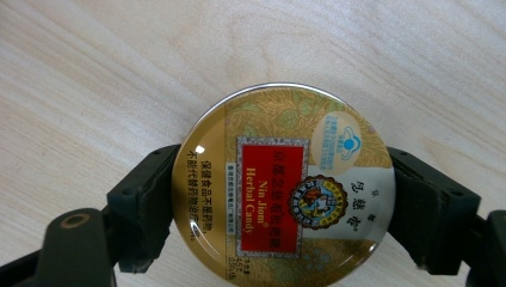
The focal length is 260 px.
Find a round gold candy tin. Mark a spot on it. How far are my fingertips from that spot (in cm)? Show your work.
Where the fingertips would meet: pixel (272, 163), depth ≈ 11.2 cm
Round gold candy tin: pixel (283, 182), depth ≈ 7.0 cm
Ahead = object depth - fingertip depth = 7.0 - 11.2 = -4.2 cm
Right of the fingertips ≈ -0.1 cm
Down from the fingertips ≈ 0.2 cm
Distance = √(ahead² + right² + down²) = √((-4.2)² + (-0.1)² + 0.2²) = 4.2 cm
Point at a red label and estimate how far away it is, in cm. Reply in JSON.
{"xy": [272, 163], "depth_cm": 6.8}
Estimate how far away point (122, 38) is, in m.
0.094
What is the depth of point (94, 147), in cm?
10.4
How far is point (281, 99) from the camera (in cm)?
6.6
